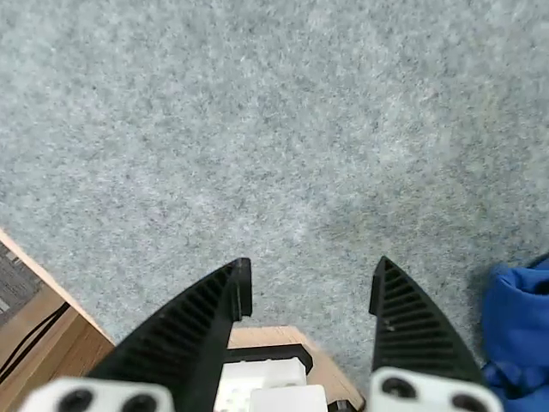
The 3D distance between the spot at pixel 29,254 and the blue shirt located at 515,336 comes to 25.7 cm.
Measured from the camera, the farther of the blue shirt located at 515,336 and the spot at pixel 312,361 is the spot at pixel 312,361.
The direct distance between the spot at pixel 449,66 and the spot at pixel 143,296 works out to 19.2 cm.
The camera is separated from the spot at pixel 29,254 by 20.6 cm.
